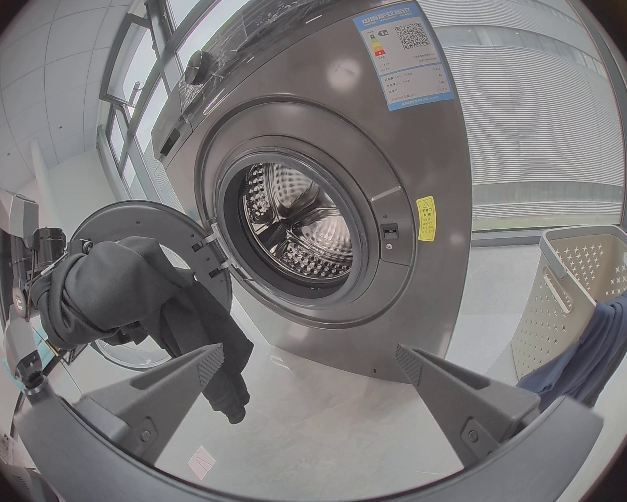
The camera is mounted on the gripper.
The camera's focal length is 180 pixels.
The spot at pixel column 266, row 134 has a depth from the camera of 0.229 meters.
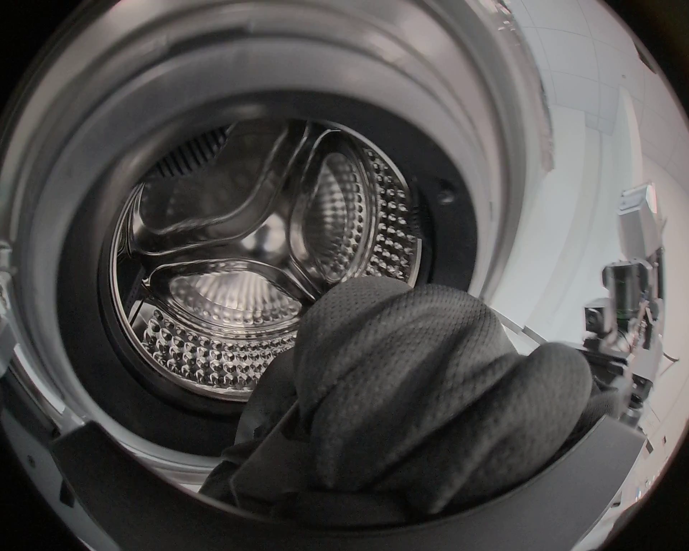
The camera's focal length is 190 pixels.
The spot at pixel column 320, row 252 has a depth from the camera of 0.411 meters.
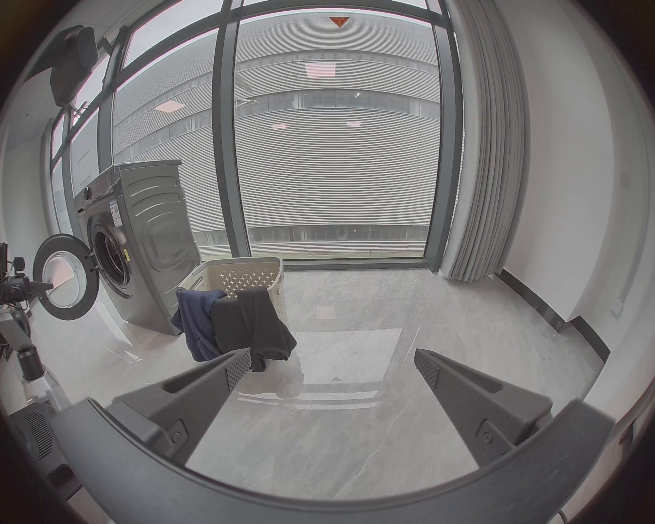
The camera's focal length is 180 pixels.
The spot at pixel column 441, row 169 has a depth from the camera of 1.029 meters.
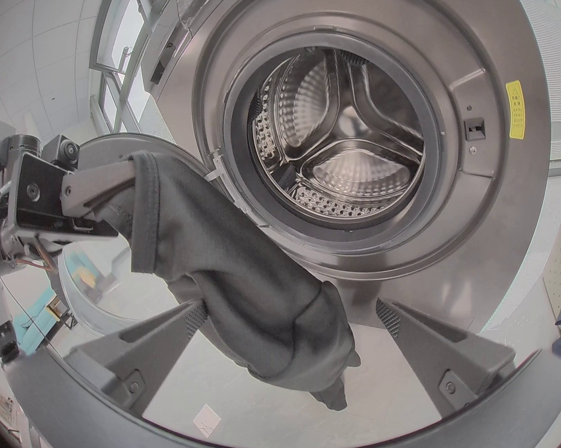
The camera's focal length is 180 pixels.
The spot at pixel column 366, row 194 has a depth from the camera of 0.495 meters.
